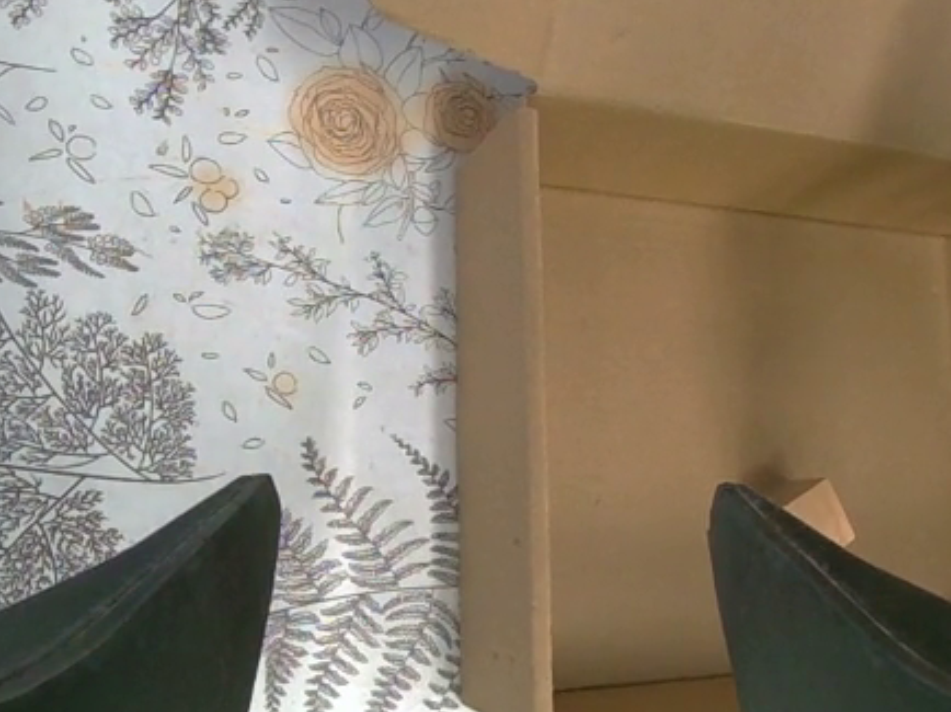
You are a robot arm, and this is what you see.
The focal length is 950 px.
Compared with the fingertips, the plain brown corrugated-cardboard paper box at 860,44 sits off to the side by 117 millimeters to the right.
The camera sees the plain brown corrugated-cardboard paper box at 860,44 at a depth of 310 millimeters.
